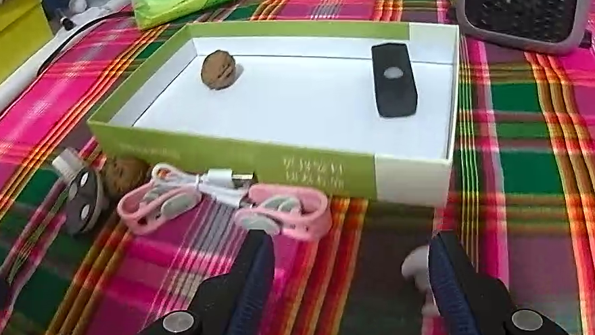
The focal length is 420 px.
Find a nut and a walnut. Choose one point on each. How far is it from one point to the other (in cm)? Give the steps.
Nut: pixel (124, 170), depth ≈ 23.2 cm
Walnut: pixel (220, 70), depth ≈ 31.0 cm
Difference in the image plane ≈ 8.3 cm
Depth difference = 31.0 - 23.2 = 7.8 cm
Total distance = √(difference in the image plane² + depth difference²) = √(8.3² + 7.8²) = 11.4 cm
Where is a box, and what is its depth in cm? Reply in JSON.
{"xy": [243, 153], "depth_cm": 22.4}
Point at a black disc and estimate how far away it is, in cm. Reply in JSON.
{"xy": [84, 201], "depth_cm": 22.0}
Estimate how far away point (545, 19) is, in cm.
29.7
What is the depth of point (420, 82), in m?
0.303
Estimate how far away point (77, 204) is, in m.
0.223
